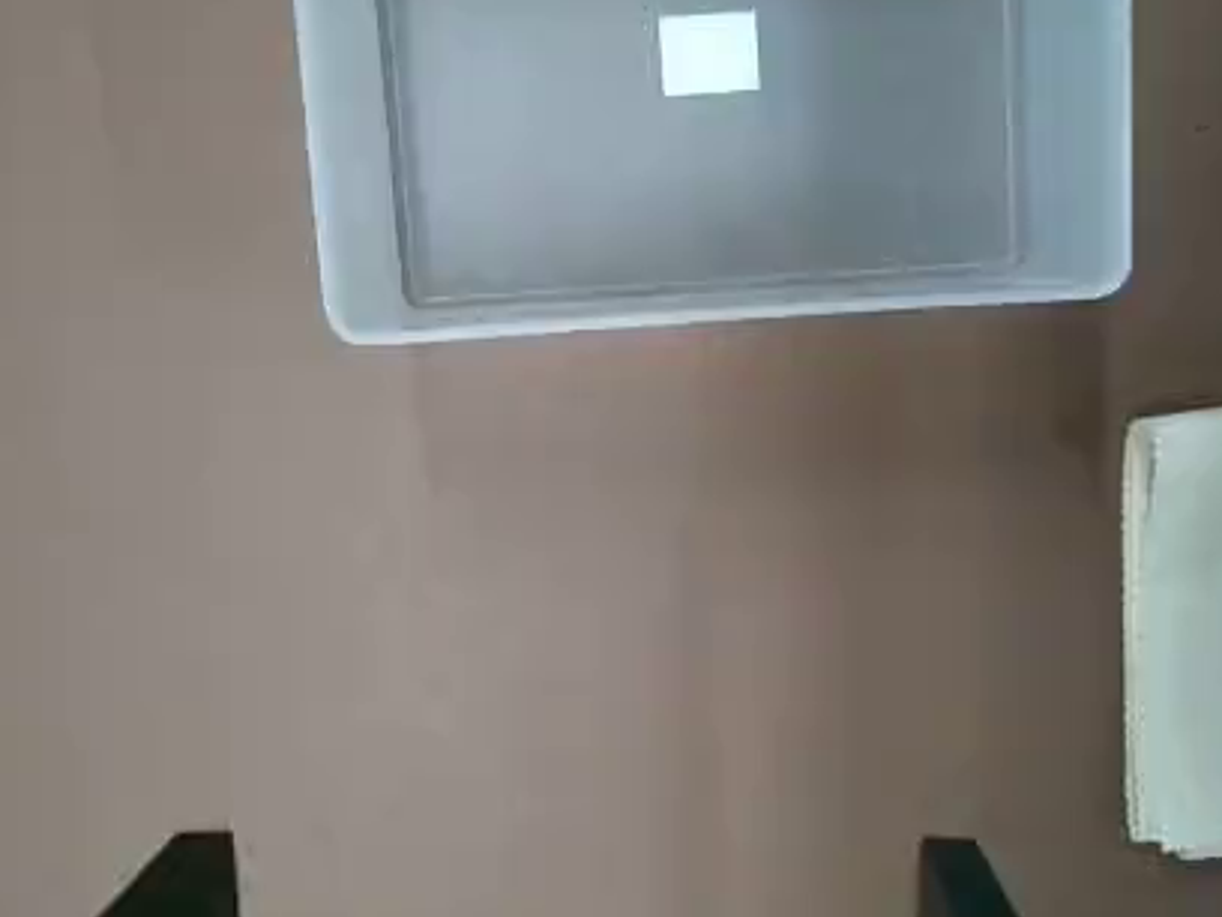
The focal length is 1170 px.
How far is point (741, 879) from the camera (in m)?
0.60
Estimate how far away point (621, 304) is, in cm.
53.1
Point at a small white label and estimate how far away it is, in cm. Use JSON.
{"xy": [711, 49], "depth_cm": 54.2}
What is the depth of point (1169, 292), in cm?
55.9
